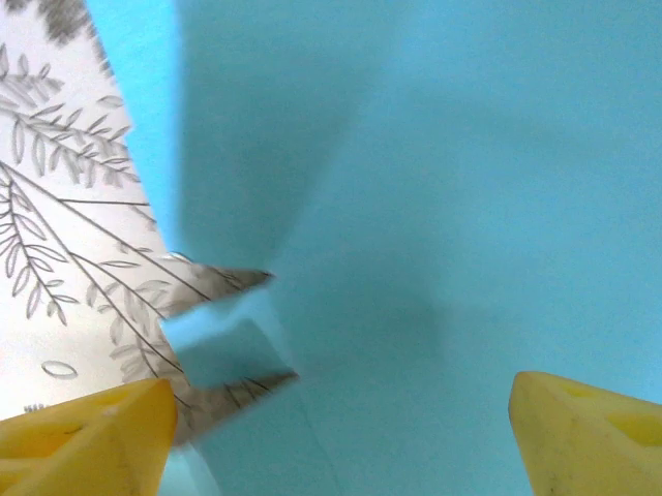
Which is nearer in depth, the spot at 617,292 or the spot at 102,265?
The spot at 102,265 is closer to the camera.
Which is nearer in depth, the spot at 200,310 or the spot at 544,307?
The spot at 200,310 is closer to the camera.
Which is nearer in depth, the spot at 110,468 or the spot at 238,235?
The spot at 110,468 is closer to the camera.
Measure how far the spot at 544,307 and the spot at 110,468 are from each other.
It comes to 0.127 m.
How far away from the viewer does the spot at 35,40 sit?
0.099 m, roughly.
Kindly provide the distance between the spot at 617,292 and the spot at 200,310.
~0.138 m
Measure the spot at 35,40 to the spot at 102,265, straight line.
It's about 0.058 m.
